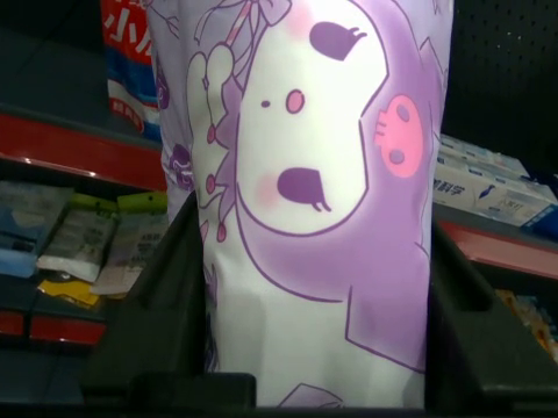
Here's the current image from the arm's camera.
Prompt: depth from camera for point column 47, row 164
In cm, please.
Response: roughly 36.7 cm

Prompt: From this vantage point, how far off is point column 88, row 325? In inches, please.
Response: roughly 26.3 in

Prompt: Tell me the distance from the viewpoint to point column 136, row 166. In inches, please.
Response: roughly 15.1 in

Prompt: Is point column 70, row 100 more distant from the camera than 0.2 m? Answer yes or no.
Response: yes

